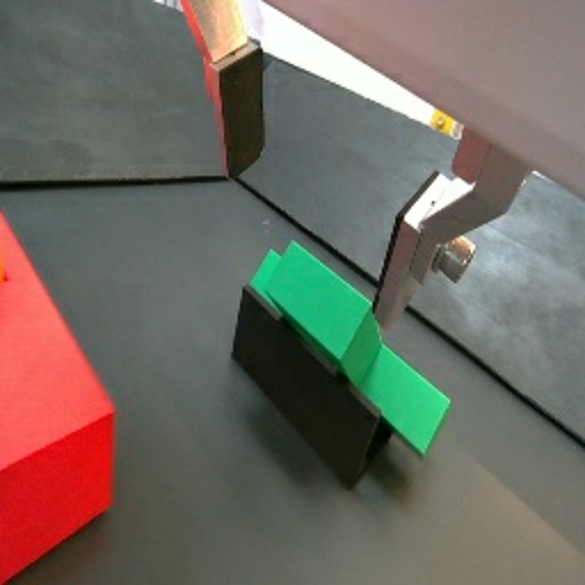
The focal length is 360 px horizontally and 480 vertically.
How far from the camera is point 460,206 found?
0.092 m

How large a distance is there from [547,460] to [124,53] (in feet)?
1.936

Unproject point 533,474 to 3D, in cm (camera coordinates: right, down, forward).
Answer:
(20.3, 11.0, 29.0)

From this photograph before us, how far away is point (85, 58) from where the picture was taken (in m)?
0.438

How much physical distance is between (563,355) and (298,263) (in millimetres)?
317

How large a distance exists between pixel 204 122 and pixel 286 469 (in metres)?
0.457

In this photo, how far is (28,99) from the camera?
0.388 meters

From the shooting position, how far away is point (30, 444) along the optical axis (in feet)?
0.437

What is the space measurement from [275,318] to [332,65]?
0.544 meters

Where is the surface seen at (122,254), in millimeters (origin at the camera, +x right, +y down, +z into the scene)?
(-159, -29, 347)

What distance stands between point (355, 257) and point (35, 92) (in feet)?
1.314

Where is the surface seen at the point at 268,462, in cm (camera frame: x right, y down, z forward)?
(-1.1, 8.0, 22.7)

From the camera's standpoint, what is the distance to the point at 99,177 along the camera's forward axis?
43.3 centimetres

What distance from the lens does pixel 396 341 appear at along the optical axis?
1.242ft

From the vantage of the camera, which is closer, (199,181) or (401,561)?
(401,561)

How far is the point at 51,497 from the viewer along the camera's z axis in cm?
14.5

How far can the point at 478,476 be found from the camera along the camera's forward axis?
27.2 centimetres

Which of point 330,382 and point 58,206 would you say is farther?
point 58,206

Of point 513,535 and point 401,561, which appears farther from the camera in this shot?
point 513,535

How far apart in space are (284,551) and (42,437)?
124 millimetres

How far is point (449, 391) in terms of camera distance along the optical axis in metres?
0.339

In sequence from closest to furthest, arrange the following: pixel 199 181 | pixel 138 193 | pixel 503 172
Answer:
pixel 503 172, pixel 138 193, pixel 199 181

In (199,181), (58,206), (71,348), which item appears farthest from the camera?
(199,181)
